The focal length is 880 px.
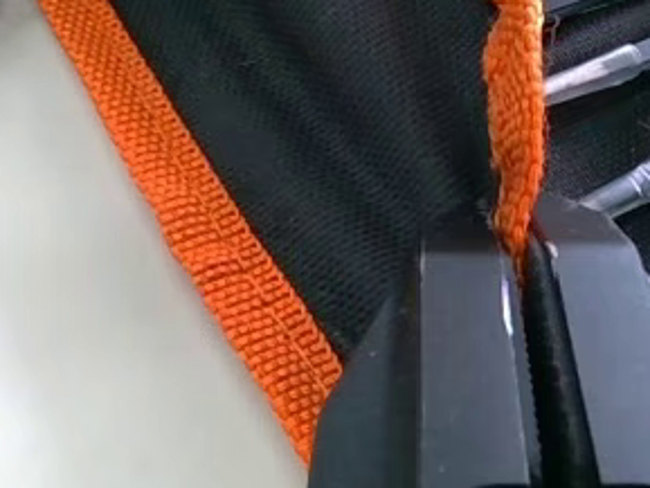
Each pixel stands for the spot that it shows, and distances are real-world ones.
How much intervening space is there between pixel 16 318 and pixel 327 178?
4.3 cm

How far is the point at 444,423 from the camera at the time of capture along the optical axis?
63 millimetres

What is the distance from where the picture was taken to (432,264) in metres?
0.076

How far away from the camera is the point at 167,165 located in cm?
12.1

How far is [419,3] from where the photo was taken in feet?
0.378

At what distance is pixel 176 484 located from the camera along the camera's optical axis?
107mm

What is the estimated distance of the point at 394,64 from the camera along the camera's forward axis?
114 mm

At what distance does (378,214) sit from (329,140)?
0.013 m

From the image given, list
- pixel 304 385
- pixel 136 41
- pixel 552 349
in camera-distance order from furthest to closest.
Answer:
1. pixel 136 41
2. pixel 304 385
3. pixel 552 349

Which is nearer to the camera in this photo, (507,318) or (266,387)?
(507,318)

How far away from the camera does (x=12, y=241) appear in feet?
0.405

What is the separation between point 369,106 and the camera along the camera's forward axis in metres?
0.113

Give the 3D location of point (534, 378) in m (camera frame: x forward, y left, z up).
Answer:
(0.068, -0.016, -0.010)

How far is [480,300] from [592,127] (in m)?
0.058

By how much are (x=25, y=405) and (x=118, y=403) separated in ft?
0.036

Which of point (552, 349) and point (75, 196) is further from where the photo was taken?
point (75, 196)

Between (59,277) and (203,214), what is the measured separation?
0.068ft

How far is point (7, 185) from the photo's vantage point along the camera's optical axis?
0.418 ft

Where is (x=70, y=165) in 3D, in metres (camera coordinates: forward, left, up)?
(0.129, 0.035, 0.011)

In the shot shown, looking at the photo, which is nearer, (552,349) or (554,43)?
(552,349)

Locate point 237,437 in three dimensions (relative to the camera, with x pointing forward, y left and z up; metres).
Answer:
(0.109, 0.010, -0.023)

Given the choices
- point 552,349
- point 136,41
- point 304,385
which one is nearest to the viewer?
point 552,349
